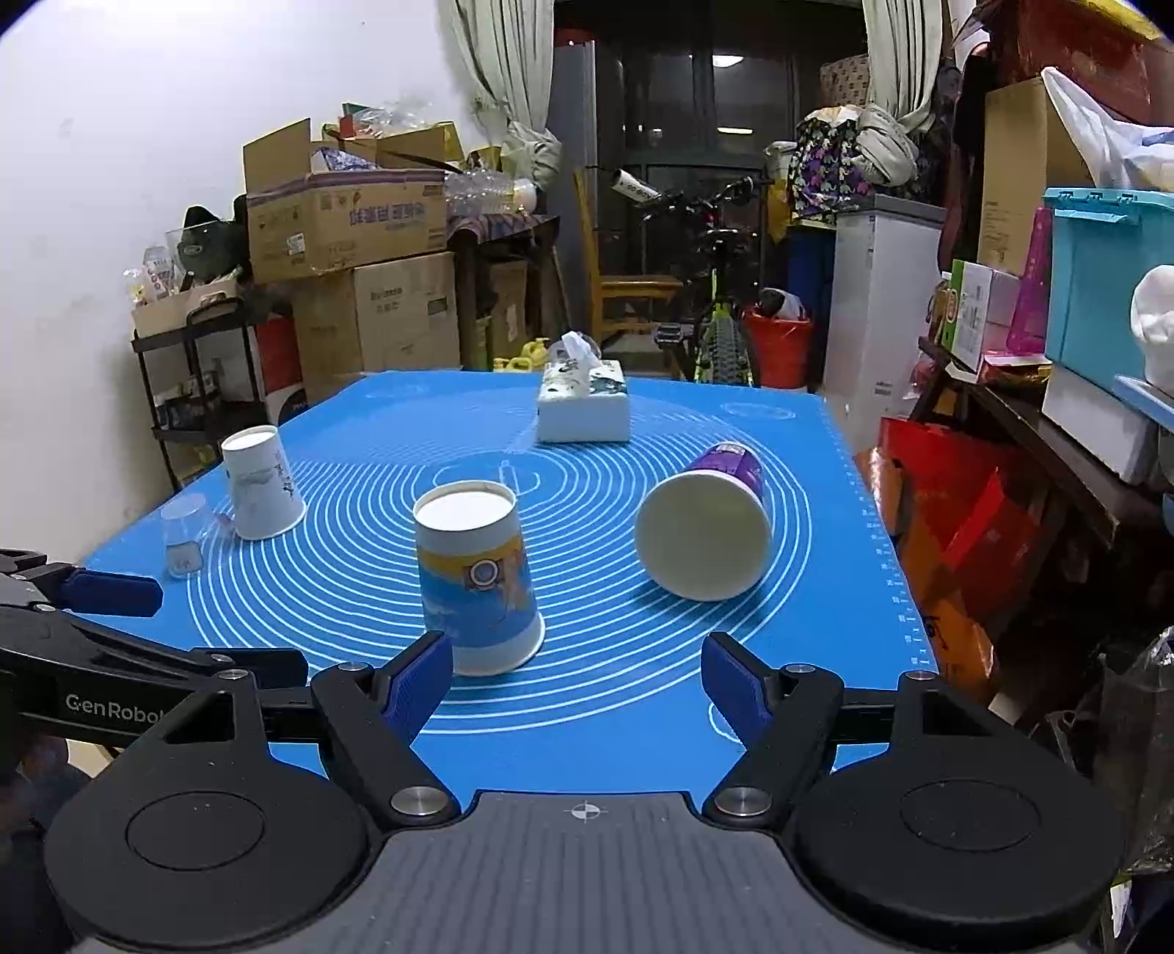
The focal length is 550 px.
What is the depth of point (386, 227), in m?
1.113
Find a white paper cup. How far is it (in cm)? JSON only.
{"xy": [470, 551], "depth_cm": 25.0}
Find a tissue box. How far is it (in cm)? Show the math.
Position in the image: (577, 409)
Edge pixels: (537, 402), (628, 400)
Size in pixels = √((628 - 537)² + (402 - 400)²) = 91 px
Physical size ≈ 8.8 cm
Depth = focal length · physical size / size in pixels = 550 · 8.8 / 91 = 53.2 cm
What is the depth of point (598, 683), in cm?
27.3
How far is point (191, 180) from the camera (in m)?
1.030
